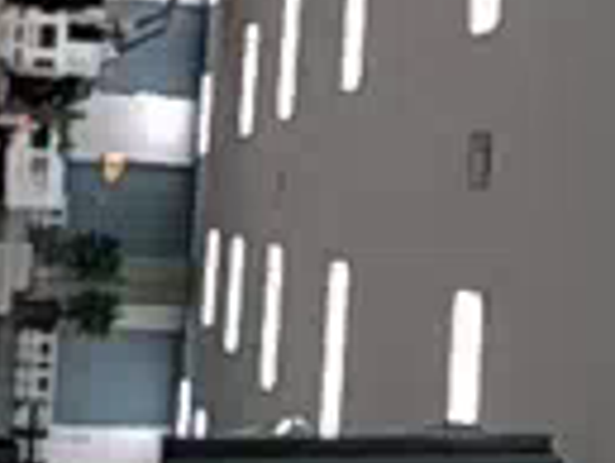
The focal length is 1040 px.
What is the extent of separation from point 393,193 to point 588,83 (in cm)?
217.7

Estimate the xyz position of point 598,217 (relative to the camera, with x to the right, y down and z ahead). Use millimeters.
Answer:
(967, -51, 3436)

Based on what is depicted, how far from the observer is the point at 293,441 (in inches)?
69.97

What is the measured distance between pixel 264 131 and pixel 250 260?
49.31 inches

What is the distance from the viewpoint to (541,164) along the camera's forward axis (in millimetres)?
3882

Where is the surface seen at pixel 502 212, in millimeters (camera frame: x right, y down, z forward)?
(793, -83, 4197)

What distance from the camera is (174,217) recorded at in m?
12.31

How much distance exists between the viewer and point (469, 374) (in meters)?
4.44

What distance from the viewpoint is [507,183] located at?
417.0cm

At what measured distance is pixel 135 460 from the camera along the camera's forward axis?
11.69 metres

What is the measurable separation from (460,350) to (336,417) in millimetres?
2145

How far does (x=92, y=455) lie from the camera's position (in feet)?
38.18

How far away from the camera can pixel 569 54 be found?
3678mm

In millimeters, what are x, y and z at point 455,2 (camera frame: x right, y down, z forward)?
(700, -1088, 4818)

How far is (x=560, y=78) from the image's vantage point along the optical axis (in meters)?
3.73

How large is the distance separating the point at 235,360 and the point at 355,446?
27.440 ft
